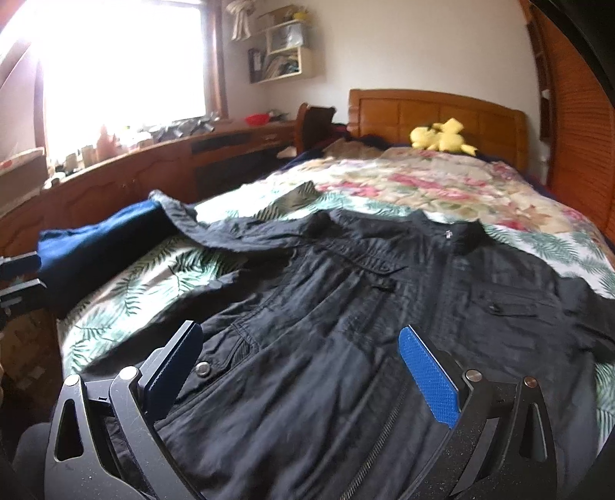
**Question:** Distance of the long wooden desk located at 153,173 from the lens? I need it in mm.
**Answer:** Approximately 935 mm.

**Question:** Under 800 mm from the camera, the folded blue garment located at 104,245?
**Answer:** Yes.

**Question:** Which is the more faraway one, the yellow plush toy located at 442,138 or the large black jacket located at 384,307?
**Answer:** The yellow plush toy.

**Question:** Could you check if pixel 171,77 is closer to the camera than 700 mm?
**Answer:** No.

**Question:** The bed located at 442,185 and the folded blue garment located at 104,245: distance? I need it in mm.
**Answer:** Approximately 1071 mm.

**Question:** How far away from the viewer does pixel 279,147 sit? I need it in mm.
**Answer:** Approximately 1682 mm.

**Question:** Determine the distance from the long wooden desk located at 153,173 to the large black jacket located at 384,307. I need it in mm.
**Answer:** Approximately 1147 mm.

